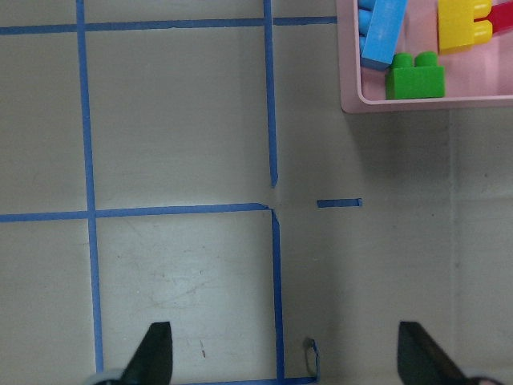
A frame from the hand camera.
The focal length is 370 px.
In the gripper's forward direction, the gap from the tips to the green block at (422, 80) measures 0.316 metres.
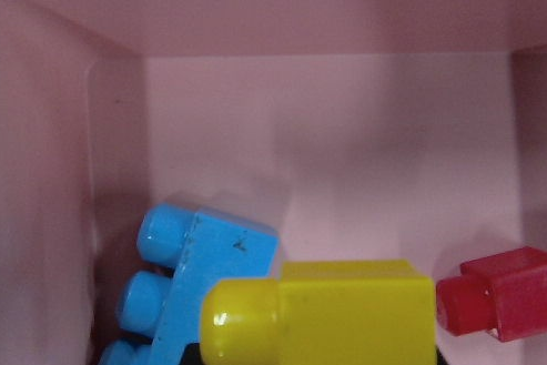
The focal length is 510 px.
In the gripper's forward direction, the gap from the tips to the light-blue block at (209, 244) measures 0.052 metres.
